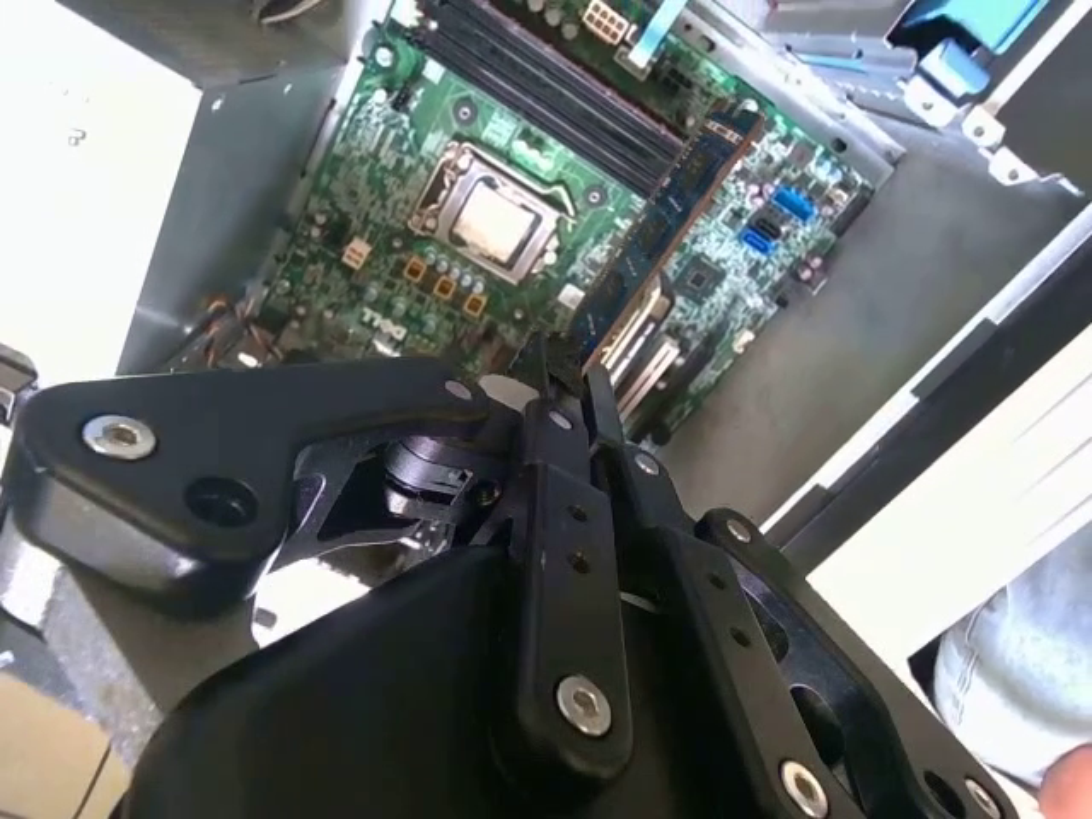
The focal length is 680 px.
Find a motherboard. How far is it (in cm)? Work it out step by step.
Location: (502, 149)
Endpoints: (335, 135), (768, 320)
Apparent span = √((768 − 335)² + (320 − 135)²) = 471 px
Physical span ≈ 24.6 cm
Depth = focal length × physical span / apparent span = 680 × 24.6 / 471 = 35.5 cm
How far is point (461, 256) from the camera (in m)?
0.361
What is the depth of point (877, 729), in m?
0.084
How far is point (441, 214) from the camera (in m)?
0.345
